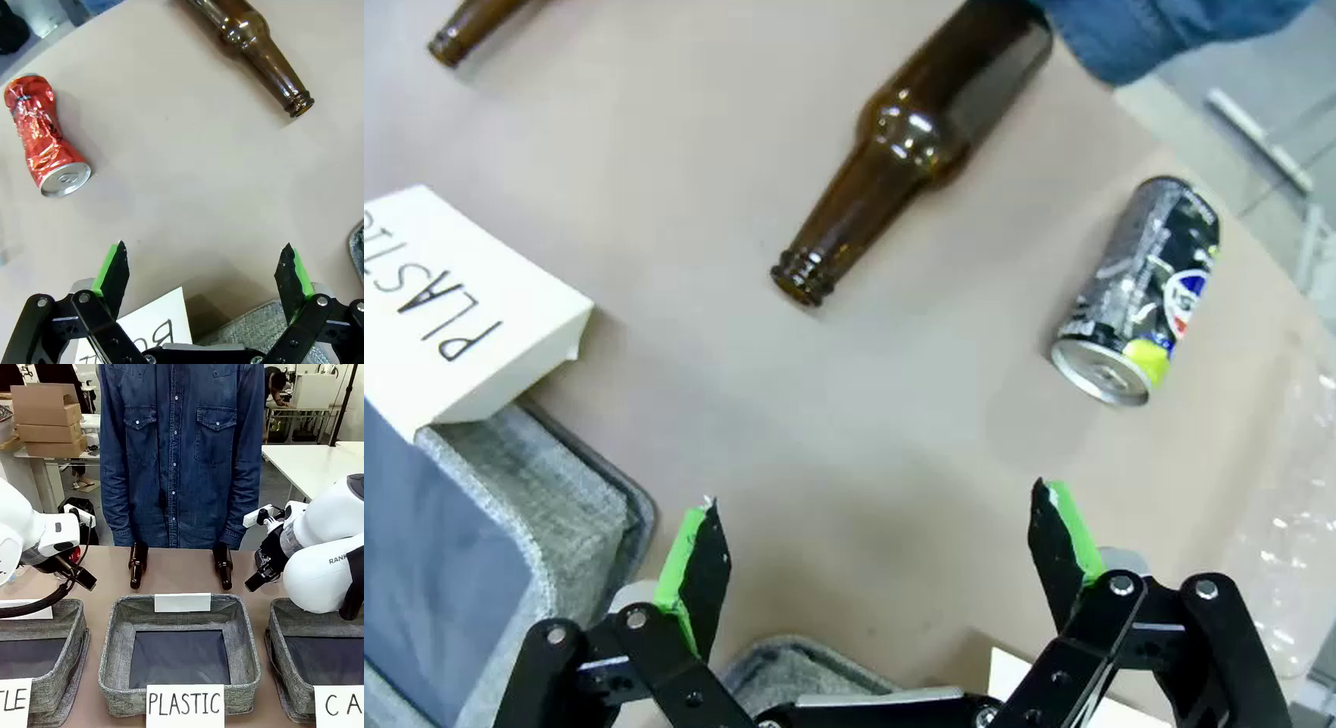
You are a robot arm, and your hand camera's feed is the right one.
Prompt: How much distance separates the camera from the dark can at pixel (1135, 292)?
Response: 23.2 cm

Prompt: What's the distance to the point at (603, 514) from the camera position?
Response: 19.8 cm

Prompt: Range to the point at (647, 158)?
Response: 25.7 cm

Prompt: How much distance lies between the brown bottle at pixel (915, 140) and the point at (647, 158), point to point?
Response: 13.1 cm

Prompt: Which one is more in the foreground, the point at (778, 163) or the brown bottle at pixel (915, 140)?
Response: the brown bottle at pixel (915, 140)

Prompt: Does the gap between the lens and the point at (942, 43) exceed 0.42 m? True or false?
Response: false

